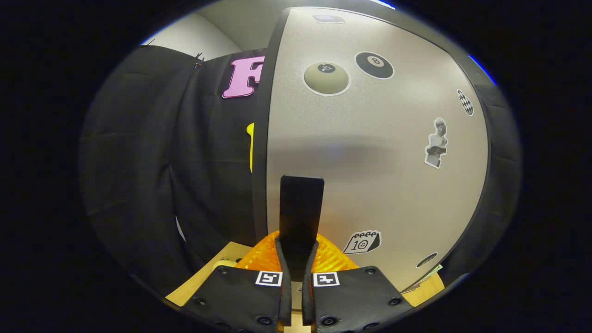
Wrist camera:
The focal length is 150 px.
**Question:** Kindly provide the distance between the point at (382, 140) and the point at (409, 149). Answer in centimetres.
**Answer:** Approx. 3.2 centimetres

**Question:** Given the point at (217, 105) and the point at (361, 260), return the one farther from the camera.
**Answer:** The point at (217, 105)

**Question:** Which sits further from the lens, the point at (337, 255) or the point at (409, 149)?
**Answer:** The point at (409, 149)

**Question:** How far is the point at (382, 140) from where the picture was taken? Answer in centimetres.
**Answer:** Approx. 11.4 centimetres

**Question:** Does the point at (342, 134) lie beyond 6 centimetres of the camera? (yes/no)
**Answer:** Yes

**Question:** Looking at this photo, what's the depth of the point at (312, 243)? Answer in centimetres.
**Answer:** Approx. 10.5 centimetres

